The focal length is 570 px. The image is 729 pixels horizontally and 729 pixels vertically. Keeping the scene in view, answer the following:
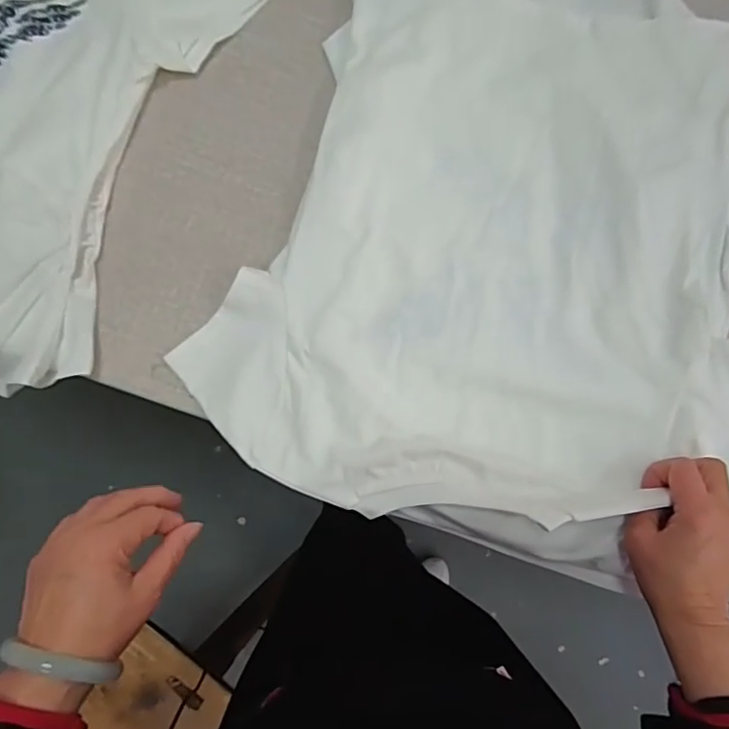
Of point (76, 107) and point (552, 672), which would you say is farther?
point (552, 672)

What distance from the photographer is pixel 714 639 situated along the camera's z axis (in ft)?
1.13

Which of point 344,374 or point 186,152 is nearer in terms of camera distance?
point 344,374

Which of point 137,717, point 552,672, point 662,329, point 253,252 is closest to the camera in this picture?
point 662,329

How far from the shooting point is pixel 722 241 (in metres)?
0.47

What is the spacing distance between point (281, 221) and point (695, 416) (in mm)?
372

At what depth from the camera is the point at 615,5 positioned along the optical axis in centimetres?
50.8

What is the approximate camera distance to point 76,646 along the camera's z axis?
12.91 inches

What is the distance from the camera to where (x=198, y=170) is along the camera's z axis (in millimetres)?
512

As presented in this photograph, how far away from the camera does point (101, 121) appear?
500 mm

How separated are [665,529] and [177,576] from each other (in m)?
1.11

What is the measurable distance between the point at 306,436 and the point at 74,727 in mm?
233

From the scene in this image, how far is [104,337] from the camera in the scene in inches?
19.07

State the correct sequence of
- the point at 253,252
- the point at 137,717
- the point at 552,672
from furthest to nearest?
the point at 552,672 > the point at 137,717 > the point at 253,252

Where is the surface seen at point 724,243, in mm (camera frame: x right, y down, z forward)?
(306, -99, 474)

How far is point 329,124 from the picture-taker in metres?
0.50

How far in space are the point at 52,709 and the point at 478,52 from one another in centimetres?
56.5

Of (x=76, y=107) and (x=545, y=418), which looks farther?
(x=76, y=107)

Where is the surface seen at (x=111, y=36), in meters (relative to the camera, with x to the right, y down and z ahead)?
(-0.209, -0.270, 0.529)

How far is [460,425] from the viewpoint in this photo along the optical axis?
45.4 centimetres

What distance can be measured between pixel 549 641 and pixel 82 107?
121.5 cm

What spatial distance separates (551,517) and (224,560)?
103.1 cm

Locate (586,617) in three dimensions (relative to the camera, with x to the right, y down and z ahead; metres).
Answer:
(0.484, 0.553, 1.148)
